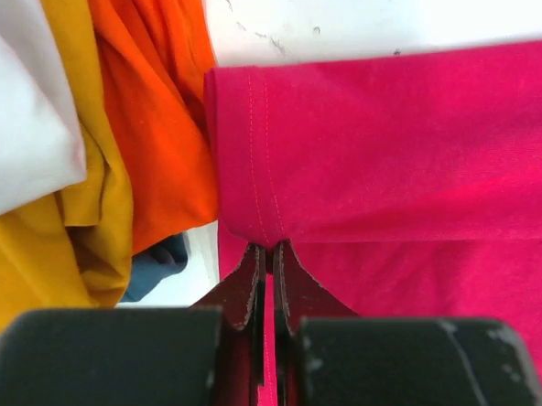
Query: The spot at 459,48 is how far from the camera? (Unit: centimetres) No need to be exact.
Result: 16 centimetres or so.
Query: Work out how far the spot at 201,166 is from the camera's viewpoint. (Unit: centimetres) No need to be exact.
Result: Looks like 16 centimetres.
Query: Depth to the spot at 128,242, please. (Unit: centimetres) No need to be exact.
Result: Its depth is about 14 centimetres.
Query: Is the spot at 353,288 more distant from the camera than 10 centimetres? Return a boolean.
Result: True
